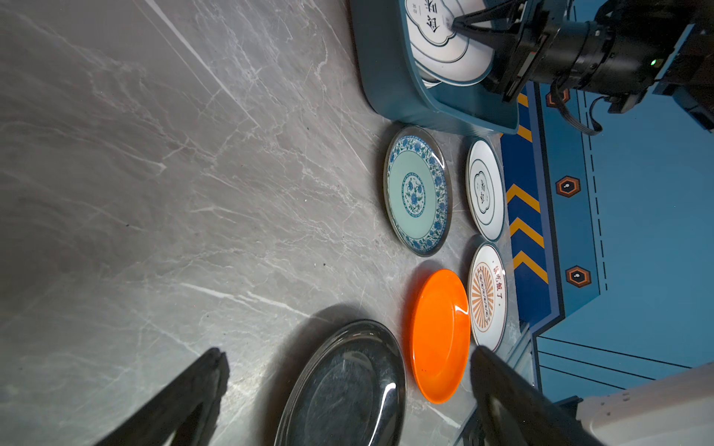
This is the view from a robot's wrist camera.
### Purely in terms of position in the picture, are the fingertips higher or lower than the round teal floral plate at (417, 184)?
The fingertips are lower in the picture.

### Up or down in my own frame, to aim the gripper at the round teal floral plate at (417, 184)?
Move down.

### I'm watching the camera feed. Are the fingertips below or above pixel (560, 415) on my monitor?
The fingertips appear above pixel (560, 415) in the camera image.

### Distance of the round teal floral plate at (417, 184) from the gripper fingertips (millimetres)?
Close to 274 mm.

